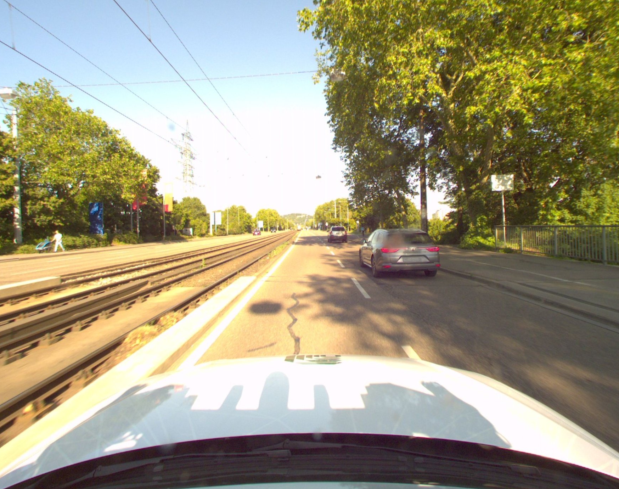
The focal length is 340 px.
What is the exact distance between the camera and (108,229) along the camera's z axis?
48.9 m

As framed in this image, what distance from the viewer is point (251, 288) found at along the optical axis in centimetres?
875

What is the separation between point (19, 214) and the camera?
27596mm

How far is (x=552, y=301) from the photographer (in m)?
6.44

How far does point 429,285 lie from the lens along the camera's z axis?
29.4 feet

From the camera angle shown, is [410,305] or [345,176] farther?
[345,176]

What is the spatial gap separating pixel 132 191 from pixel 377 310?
35630 mm

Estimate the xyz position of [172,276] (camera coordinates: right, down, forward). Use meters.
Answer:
(-4.64, 1.07, 11.69)

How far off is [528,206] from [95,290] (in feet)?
60.6

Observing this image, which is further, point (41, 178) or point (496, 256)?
point (41, 178)

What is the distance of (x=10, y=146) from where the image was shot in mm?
25453

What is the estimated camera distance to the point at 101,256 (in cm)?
2486

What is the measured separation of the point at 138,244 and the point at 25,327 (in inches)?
1618

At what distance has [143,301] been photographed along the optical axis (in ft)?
26.9

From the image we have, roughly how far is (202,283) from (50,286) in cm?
450

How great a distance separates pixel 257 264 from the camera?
16217mm

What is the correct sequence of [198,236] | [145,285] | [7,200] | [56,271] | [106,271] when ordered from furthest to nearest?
1. [198,236]
2. [7,200]
3. [56,271]
4. [106,271]
5. [145,285]

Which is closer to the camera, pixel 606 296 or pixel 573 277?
pixel 606 296

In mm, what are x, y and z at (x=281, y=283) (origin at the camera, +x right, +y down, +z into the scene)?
(-761, 1052, 9569)

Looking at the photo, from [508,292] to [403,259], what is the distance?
2.43 m

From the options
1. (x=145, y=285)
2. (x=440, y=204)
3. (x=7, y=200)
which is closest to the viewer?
(x=145, y=285)

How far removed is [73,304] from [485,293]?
31.0ft

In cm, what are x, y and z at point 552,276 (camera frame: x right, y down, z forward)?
(621, 79, 887)
